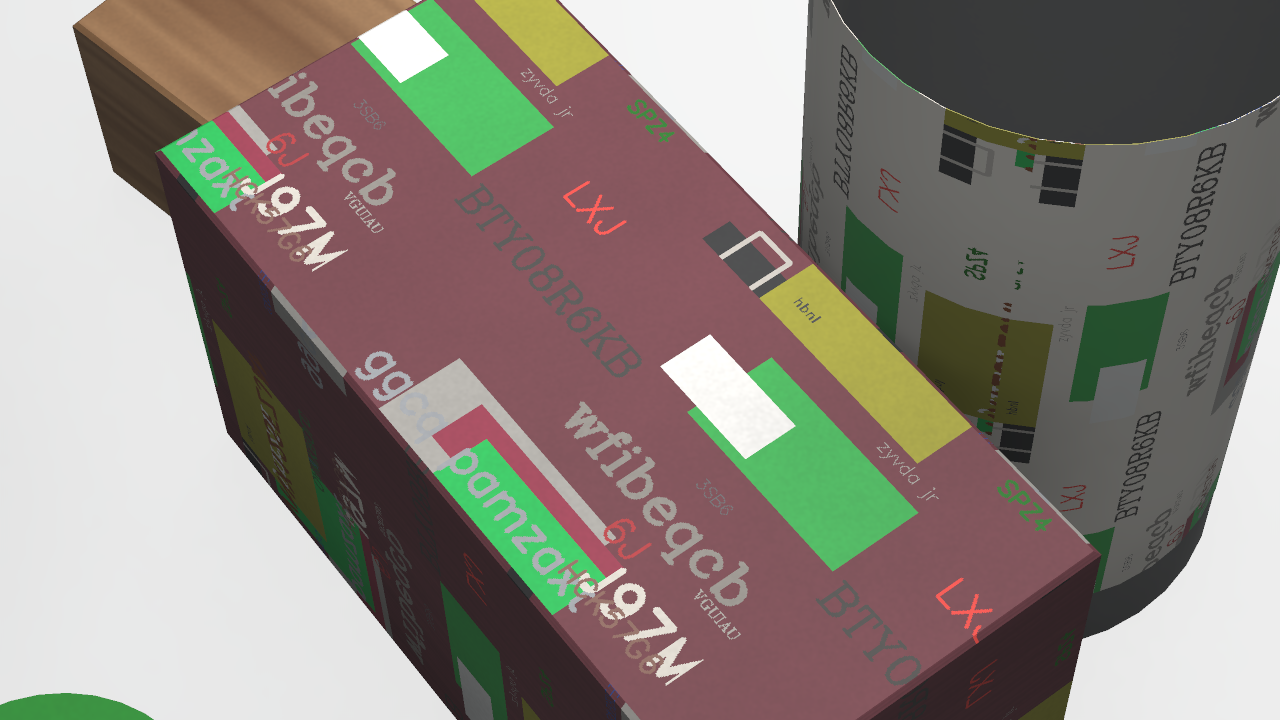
Q: Is the point at [793, 219] nearer to the camera than the point at [317, 422], or the other way round?
A: the point at [317, 422]
Q: Is the point at [863, 201] nearer to the camera than the point at [137, 432], or the other way round?
A: the point at [863, 201]
Q: Is the point at [379, 551] nearer to the camera than the point at [1197, 56], or the other way round?
A: the point at [1197, 56]
Q: Along the viewing direction, how far away is the point at [952, 319]?
A: 0.384 m
Q: How far do you reckon the point at [379, 551] is from the point at [793, 219]?
A: 0.110 m
Q: Judging from the image, how far is the point at [863, 201] from the point at [137, 432]?
A: 0.155 m
